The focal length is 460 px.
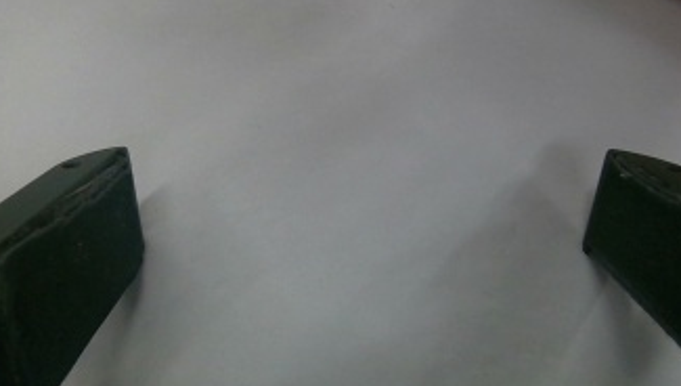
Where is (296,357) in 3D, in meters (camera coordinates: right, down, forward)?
(-0.008, 0.031, 0.087)

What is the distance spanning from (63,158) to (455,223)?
8.8 cm

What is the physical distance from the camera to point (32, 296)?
55 mm

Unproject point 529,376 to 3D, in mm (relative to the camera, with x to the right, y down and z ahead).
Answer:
(36, 35, 88)

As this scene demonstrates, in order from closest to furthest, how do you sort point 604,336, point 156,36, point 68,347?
point 68,347 → point 604,336 → point 156,36

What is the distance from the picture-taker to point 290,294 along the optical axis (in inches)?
3.59

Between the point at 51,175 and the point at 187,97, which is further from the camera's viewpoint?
the point at 187,97

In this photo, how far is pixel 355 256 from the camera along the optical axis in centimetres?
9.5

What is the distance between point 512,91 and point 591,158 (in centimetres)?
2.4

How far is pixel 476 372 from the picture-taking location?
0.088 m

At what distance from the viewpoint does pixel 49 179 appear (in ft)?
0.224

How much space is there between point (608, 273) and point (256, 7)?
0.105m

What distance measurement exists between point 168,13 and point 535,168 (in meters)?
0.100

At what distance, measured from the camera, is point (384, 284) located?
9.3 cm

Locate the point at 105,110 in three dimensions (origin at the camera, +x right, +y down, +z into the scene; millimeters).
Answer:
(-55, -19, 104)

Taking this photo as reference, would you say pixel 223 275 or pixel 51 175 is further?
pixel 223 275

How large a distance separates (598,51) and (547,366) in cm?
8.1

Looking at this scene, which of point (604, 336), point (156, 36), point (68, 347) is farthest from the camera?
point (156, 36)

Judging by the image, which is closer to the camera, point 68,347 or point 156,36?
point 68,347

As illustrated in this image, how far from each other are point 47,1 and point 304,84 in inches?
2.89

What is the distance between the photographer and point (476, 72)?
0.114 metres

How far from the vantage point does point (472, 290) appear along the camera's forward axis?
0.094 m

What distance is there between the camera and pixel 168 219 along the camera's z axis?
9.6 centimetres
